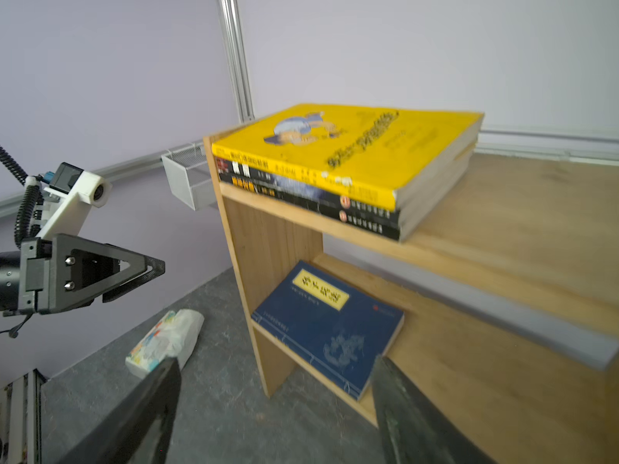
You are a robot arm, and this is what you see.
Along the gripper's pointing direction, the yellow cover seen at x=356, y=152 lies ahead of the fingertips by 0.139 m.
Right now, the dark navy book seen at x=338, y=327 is 0.296 m from the gripper tips.
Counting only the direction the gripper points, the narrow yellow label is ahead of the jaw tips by 0.289 m.
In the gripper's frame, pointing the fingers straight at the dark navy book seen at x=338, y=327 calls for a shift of 0.093 m right and 0.197 m down.
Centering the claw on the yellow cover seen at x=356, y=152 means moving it 0.066 m right and 0.044 m up.
